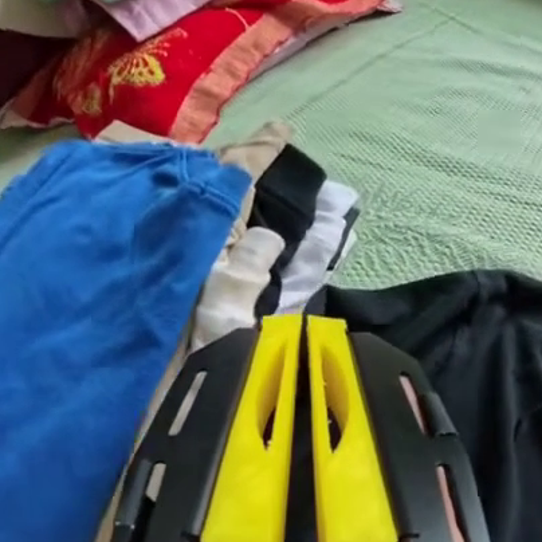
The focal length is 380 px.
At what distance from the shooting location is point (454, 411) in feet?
0.628

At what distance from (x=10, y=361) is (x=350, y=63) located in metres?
0.522

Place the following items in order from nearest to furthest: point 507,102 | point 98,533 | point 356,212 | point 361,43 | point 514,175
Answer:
point 98,533
point 356,212
point 514,175
point 507,102
point 361,43

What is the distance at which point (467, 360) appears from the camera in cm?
20.7

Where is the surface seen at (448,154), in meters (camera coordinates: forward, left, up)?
(0.336, -0.169, 0.118)

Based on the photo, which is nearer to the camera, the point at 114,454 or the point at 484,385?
the point at 114,454

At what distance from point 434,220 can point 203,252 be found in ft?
0.651

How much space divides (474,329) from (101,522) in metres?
0.246

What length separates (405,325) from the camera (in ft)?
0.755

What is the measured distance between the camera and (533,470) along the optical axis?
164 mm

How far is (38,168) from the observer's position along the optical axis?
251 millimetres

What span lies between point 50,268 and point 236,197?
0.406ft

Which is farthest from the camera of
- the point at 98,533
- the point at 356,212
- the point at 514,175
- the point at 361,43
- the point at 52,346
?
the point at 361,43

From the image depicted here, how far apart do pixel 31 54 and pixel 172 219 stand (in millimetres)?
627

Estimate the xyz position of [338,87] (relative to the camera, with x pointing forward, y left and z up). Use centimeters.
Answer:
(45.0, -8.0, 23.4)

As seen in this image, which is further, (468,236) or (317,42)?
(317,42)

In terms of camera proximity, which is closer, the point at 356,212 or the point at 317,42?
the point at 356,212

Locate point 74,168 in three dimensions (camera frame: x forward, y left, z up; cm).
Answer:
(24.5, 13.7, 7.5)

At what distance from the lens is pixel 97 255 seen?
0.210 metres

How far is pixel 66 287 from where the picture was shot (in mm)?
204

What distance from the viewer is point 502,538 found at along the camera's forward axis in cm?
14.6

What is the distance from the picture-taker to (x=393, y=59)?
1.584ft

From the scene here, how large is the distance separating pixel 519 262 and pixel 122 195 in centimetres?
27.9
